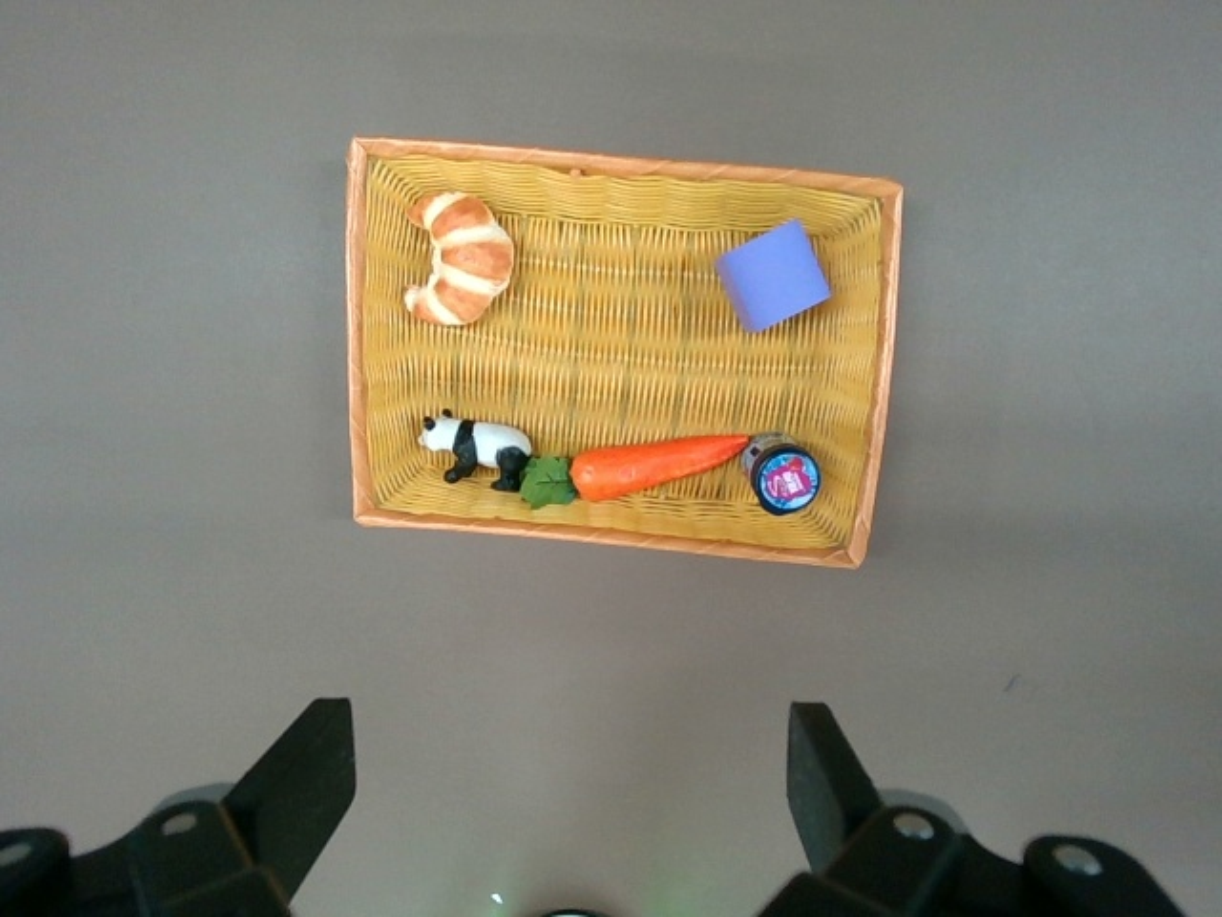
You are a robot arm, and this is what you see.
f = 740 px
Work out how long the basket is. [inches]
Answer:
15.6 inches
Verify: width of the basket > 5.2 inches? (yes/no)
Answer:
yes
